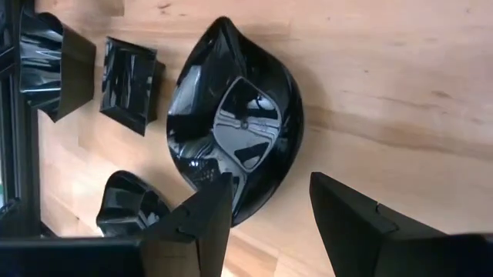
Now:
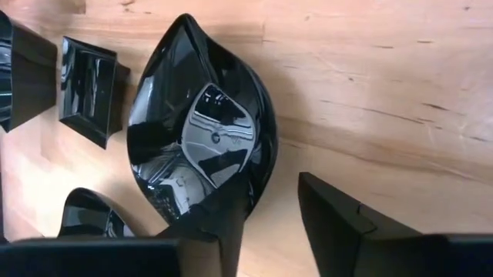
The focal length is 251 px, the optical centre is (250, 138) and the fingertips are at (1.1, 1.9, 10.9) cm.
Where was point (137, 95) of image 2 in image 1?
[176, 88]
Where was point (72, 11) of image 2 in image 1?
[112, 14]
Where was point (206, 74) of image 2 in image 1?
[238, 70]
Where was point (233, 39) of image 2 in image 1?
[264, 38]
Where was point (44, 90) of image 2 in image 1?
[84, 85]
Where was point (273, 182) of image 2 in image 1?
[297, 164]
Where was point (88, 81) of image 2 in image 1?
[125, 77]
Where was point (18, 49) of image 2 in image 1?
[66, 50]
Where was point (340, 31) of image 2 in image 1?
[357, 30]
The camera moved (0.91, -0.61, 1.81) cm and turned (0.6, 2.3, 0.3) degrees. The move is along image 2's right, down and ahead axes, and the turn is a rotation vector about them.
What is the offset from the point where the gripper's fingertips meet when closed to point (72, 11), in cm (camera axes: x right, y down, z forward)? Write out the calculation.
Match in image 1: (112, 14)
Lens distortion: small
With the camera's turn undone = (112, 14) rotated by (-0.6, -2.3, -0.3) degrees = (99, 15)
Parallax in x = 99 - 72 = 27 px
Pixels from centre = 99 - 250 = -151 px
Depth = (focal length * move right - pixels from centre * move ahead) / parallax = (251 * 0.91 - (-151) * 1.81) / 27 = (228.41 - (-273.31)) / 27 = 501.72 / 27 = 18.6 cm
Right of the camera ≈ -13.4 cm
Down from the camera ≈ -9.5 cm
From the fingertips = (right, down, depth) - fingertips = (-13.4, -9.5, 18.6) - (1.1, 1.9, 10.9) = (-14.5, -11.4, 7.7) cm
Would the fingertips close on that exact spot? no
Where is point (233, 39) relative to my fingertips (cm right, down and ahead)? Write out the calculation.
Match in image 1: (264, 38)
Lens distortion: small
With the camera's turn undone = (264, 38) rotated by (-0.6, -2.3, -0.3) degrees = (253, 41)
Parallax in x = 253 - 233 = 20 px
Pixels from centre = 253 - 250 = 3 px
Depth = (focal length * move right - pixels from centre * move ahead) / parallax = (251 * 0.91 - 3 * 1.81) / 20 = (228.41 - 5.43) / 20 = 222.98 / 20 = 11.1 cm
Right of the camera = (x - centre x) * depth / focal length = (233 - 250) * 11.1 / 251 = -0.8 cm
Down from the camera = (y - centre y) * depth / focal length = (39 - 138) * 11.1 / 251 = -4.4 cm
From the fingertips = (right, down, depth) - fingertips = (-0.8, -4.4, 11.1) - (1.1, 1.9, 10.9) = (-1.9, -6.3, 0.2) cm
Would the fingertips close on that exact spot? no
